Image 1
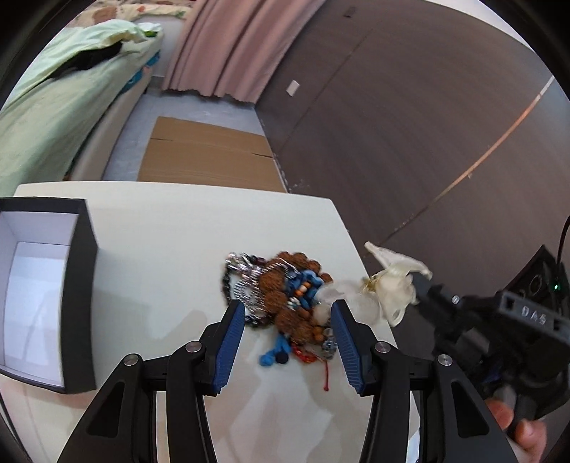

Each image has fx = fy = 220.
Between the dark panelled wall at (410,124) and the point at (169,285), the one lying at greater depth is the dark panelled wall at (410,124).
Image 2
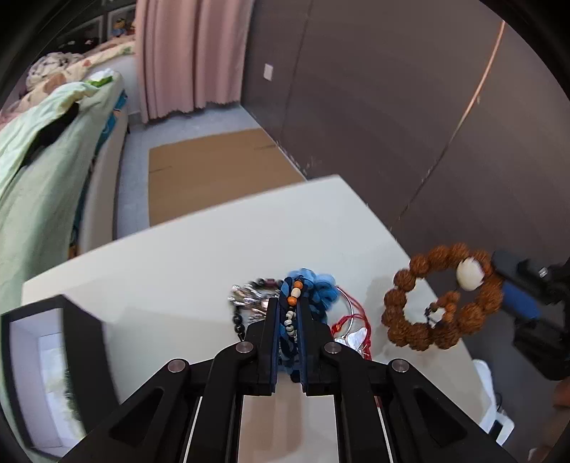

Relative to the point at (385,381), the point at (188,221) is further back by 14.7 cm.
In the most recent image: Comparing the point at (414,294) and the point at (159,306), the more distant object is the point at (414,294).
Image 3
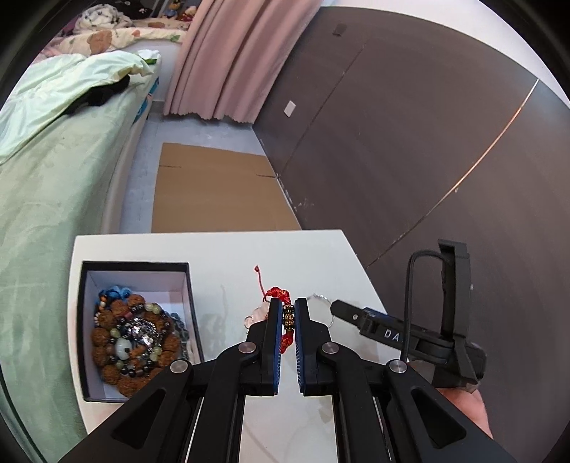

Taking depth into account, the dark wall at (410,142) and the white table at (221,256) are 70.3 cm apart.
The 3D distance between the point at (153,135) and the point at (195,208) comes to 67.5 cm.
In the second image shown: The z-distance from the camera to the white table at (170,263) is 17.4 cm.
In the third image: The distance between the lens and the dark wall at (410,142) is 62.0 cm.
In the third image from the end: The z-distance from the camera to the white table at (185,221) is 19.6 cm.
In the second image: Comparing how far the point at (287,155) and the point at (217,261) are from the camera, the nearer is the point at (217,261).
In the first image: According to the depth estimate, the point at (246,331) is 16.6 cm from the camera.
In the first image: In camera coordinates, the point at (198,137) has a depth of 101.3 cm.
